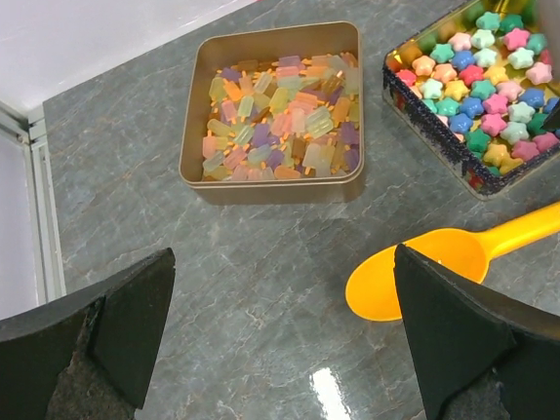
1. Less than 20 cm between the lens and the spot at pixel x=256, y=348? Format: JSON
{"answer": false}
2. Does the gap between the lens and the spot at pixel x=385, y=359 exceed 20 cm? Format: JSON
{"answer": true}
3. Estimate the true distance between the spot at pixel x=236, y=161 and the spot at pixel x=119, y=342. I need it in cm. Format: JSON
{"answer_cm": 33.9}
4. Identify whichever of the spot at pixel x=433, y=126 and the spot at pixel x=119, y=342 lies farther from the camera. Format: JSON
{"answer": "spot at pixel x=433, y=126"}
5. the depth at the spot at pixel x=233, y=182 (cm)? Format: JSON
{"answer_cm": 37.0}
